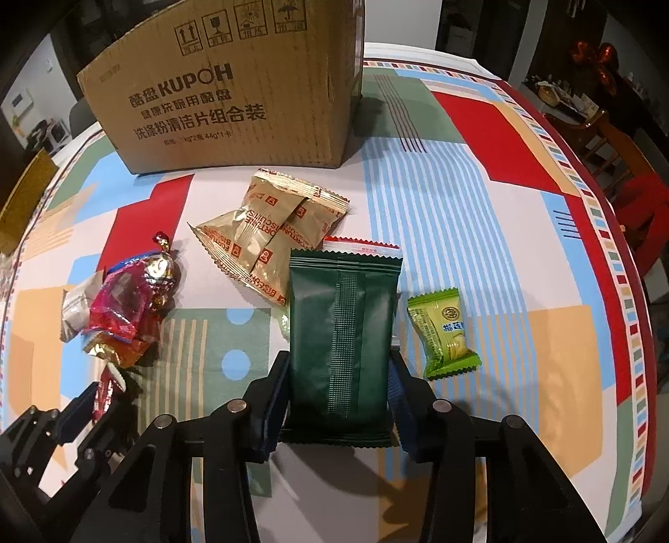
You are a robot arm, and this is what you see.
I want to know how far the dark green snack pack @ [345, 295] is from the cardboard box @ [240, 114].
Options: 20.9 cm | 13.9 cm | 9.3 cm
13.9 cm

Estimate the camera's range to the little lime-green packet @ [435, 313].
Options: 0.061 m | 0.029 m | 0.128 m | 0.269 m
0.128 m

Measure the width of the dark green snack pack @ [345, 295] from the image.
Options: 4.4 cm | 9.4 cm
4.4 cm

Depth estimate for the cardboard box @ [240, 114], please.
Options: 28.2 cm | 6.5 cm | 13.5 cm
13.5 cm

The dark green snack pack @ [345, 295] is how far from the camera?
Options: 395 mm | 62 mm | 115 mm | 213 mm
115 mm

